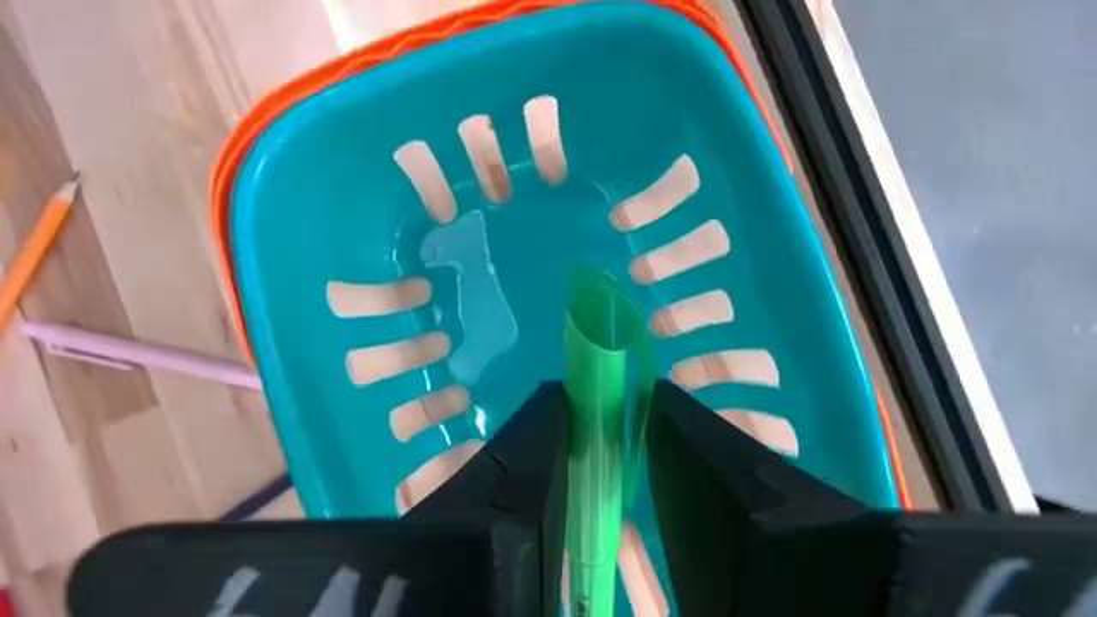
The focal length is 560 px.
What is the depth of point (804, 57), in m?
0.260
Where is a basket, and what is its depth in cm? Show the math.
Position in the image: (789, 257)
Opposite edges: (224, 262), (824, 251)
Apparent span = √((824 − 224)² + (262 − 251)²) = 600 px
True span ≈ 17.3 cm
Distance = focal length × true span ÷ apparent span = 560 × 17.3 ÷ 600 = 16.1 cm
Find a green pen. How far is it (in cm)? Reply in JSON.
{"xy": [604, 403], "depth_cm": 10.2}
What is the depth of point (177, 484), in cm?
25.3
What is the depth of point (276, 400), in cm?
15.2
